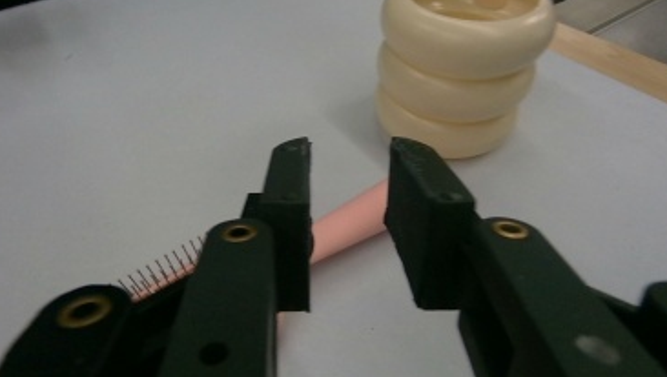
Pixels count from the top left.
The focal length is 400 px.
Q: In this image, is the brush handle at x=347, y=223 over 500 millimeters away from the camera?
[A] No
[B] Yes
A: [A]
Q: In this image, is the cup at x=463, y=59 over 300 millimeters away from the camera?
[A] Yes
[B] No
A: [B]
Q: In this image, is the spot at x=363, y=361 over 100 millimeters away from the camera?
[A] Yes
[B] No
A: [A]
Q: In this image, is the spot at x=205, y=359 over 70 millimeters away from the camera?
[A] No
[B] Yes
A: [A]
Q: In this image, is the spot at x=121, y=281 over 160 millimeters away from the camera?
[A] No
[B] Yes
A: [B]
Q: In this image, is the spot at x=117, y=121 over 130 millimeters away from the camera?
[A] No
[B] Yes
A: [B]
